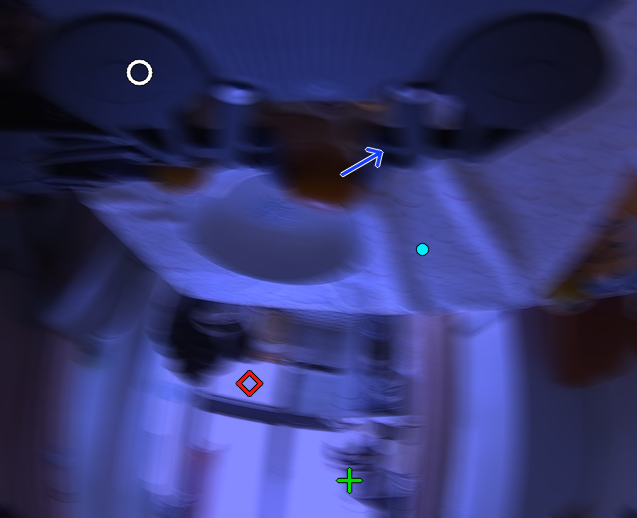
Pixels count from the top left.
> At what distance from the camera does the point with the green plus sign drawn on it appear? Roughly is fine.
Roughly 228cm from the viewpoint.
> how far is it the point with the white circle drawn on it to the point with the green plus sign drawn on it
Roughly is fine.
Around 322cm.
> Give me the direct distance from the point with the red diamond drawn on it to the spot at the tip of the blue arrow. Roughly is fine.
~296cm
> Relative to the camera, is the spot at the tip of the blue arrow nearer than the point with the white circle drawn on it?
no
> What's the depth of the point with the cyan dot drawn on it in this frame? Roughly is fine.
It's 37cm away.
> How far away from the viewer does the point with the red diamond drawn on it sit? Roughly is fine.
264cm, roughly.
